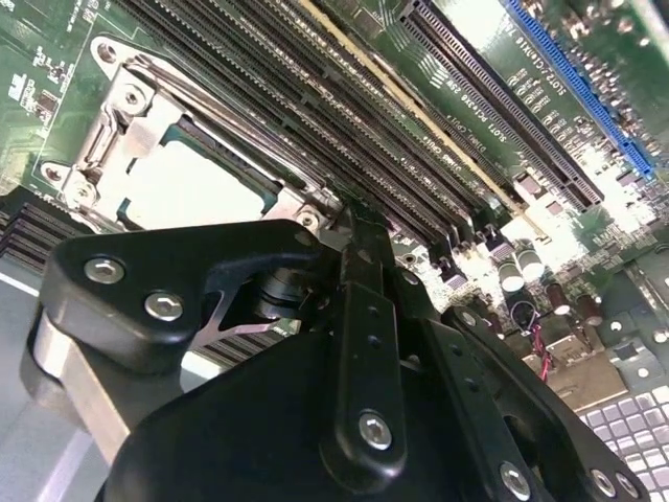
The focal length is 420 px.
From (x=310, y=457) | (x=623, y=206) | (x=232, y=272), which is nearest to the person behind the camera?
(x=310, y=457)

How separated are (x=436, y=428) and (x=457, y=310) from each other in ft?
0.156

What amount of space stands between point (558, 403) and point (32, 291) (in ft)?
0.688

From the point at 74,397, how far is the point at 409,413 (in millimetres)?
59

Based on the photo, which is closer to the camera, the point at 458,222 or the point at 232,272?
the point at 232,272

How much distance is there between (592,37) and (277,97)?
8.5cm

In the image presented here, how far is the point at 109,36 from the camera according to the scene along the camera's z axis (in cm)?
12.1

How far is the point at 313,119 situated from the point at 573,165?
82mm

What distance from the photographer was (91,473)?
164 millimetres

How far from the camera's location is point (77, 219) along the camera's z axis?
163 millimetres

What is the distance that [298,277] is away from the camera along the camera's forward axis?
0.108 metres

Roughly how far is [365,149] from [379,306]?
62 mm

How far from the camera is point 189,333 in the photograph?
0.069 metres

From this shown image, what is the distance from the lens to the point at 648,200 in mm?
143

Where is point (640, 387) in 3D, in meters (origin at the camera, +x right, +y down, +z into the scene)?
(0.115, 0.052, 0.153)

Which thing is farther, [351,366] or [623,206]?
[623,206]

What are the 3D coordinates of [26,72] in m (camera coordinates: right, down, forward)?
(-0.097, -0.056, 0.130)

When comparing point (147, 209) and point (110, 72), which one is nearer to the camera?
point (110, 72)

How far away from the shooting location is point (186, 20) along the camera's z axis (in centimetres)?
11.5

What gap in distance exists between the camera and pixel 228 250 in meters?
0.092

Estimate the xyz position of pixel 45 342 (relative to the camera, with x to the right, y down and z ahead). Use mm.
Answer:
(-49, 16, 70)

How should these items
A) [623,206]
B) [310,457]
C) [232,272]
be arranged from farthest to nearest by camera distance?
1. [623,206]
2. [232,272]
3. [310,457]

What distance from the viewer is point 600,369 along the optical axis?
0.545 feet
